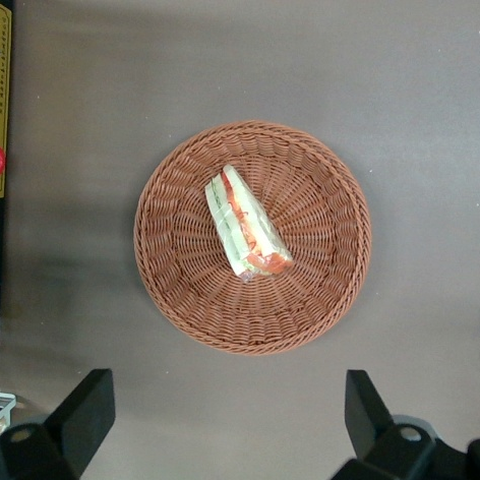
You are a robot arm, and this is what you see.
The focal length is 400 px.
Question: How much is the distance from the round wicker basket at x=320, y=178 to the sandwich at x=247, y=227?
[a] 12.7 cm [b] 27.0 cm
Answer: a

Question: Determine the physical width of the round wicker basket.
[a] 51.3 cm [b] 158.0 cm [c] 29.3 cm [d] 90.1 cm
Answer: c

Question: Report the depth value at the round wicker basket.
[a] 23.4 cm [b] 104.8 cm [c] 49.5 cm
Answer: c

